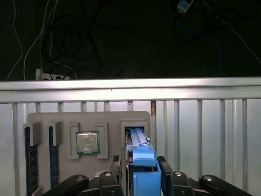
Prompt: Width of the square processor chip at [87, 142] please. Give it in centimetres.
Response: 3.6 cm.

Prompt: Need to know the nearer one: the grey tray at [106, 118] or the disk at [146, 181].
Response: The disk.

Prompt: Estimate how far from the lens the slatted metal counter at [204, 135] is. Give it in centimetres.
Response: 27.8 cm.

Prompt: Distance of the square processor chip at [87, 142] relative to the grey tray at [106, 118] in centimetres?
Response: 4.8 cm.

